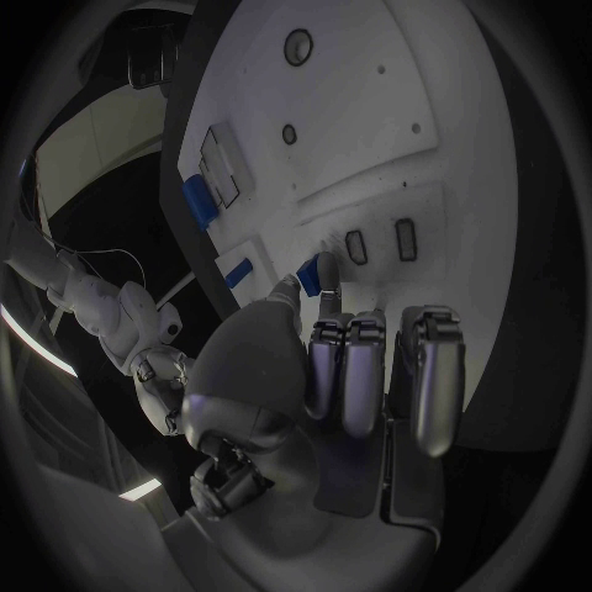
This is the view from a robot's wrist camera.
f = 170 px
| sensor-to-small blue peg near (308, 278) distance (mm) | 132 |
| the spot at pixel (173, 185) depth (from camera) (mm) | 298 |
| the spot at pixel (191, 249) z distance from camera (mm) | 421 |
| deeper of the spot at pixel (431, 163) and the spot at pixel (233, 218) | spot at pixel (233, 218) |
